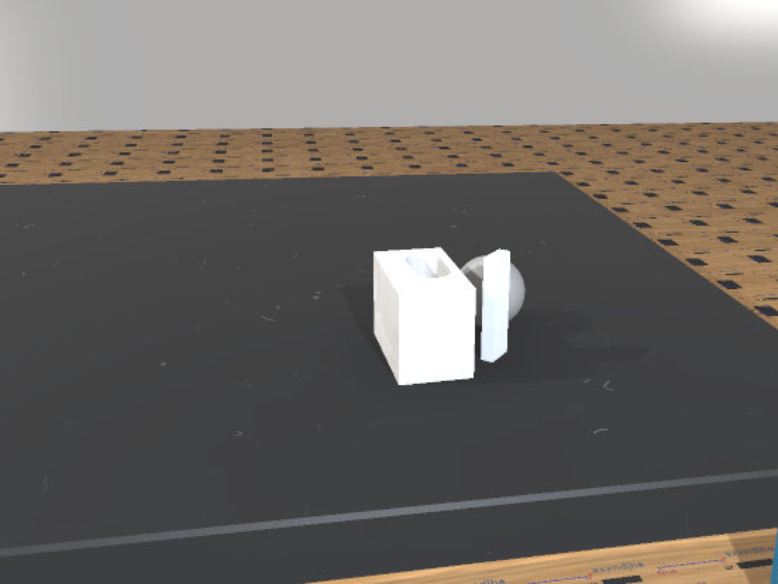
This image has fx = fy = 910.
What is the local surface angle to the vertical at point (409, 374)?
Roughly 0°
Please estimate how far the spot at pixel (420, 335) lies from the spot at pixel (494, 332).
Roughly 5 cm
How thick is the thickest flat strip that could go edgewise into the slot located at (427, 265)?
Roughly 2 cm
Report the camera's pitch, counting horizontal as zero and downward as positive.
Roughly 20°
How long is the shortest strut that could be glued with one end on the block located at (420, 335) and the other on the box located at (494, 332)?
Roughly 1 cm
